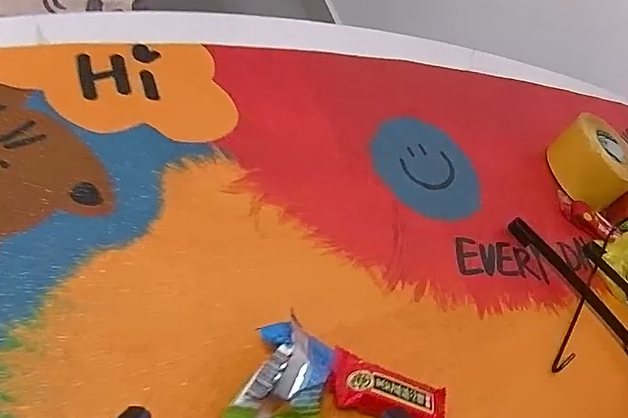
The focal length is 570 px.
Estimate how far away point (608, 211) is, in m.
0.461
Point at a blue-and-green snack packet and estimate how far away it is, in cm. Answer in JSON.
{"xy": [279, 382], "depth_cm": 25.9}
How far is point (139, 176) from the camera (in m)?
0.312
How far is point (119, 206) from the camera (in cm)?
29.9
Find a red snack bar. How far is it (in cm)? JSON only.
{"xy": [389, 390], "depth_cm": 28.6}
